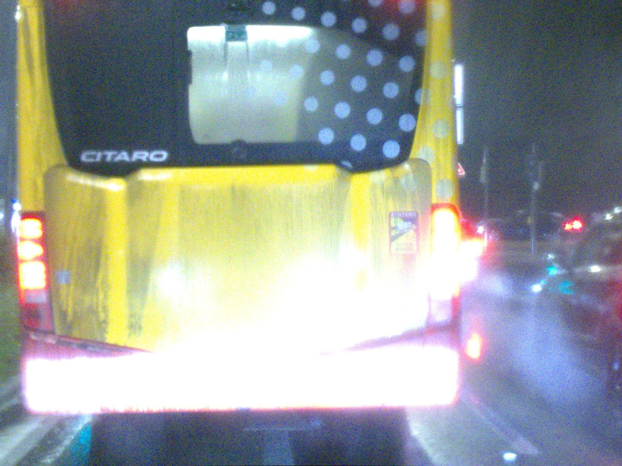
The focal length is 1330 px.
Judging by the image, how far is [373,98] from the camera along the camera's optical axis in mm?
7176

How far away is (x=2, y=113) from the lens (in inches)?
281

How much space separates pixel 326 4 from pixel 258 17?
374 mm

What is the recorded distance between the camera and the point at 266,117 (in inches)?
281

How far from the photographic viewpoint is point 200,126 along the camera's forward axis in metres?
7.13

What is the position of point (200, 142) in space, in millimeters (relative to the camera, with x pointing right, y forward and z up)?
(-593, 7110, 479)

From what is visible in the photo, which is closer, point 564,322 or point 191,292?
point 191,292

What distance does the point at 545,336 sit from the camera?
1030 centimetres

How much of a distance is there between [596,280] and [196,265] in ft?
16.6

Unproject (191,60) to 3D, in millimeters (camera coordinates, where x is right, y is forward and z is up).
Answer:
(-640, 7117, 916)

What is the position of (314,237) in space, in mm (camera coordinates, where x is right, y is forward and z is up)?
(18, 7137, -26)

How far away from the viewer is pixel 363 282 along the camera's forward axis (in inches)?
281

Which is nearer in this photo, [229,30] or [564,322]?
[229,30]

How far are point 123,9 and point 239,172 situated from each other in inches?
41.6

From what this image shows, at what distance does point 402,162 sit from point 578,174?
14.0ft

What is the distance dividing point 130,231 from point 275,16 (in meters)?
1.38

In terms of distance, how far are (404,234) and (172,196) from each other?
1263 millimetres

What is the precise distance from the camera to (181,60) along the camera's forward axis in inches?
279

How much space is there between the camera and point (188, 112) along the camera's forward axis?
714 cm

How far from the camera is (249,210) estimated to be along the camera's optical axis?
7110 millimetres
